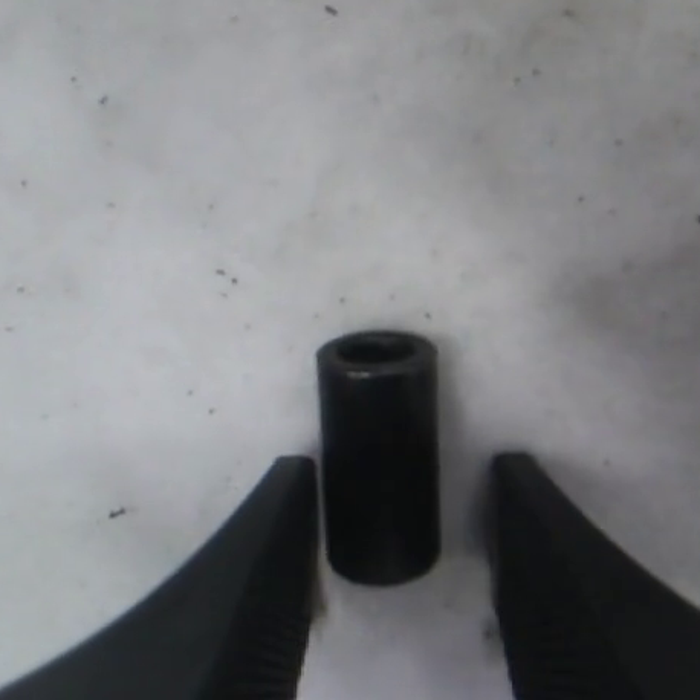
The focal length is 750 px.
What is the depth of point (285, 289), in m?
0.12
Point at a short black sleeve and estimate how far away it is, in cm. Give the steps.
Location: (378, 457)
Opposite edges: (375, 330), (386, 585)
Span in the image = sqrt((386 - 375)**2 + (585 - 330)**2) = 255 px
Real span ~ 3.8 cm
Distance from the camera = focal length * real span / span in the image = 750 * 3.8 / 255 = 11.2 cm
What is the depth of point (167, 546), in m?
0.13
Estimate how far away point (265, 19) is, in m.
0.11
